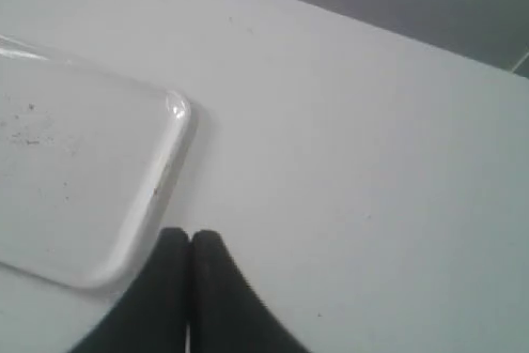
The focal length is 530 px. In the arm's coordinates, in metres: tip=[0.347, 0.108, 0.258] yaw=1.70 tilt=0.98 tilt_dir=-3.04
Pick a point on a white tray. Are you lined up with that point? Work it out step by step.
White tray: at (11, 155)
Spot straight below the gripper: below the picture
Gap right in the picture ≈ -0.126 m
Gap up in the picture ≈ 0.183 m
Picture right, in the arm's axes = (cos(yaw), sin(yaw)) = (cos(1.70), sin(1.70)) = (-0.129, 0.992)
Picture up, in the arm's axes = (-sin(yaw), cos(yaw)) = (-0.992, -0.129)
Move = gap right × picture right + gap up × picture up = -0.126 × (-0.129, 0.992) + 0.183 × (-0.992, -0.129) = (-0.165, -0.149) m
New position = tip + move = (0.347, 0.108) + (-0.165, -0.149) = (0.182, -0.041) m
Distance to move = √((-0.165)² + (-0.149)²) = 0.222 m
Lined up (within 0.02 m)? 0.222 ≥ 0.02, so no
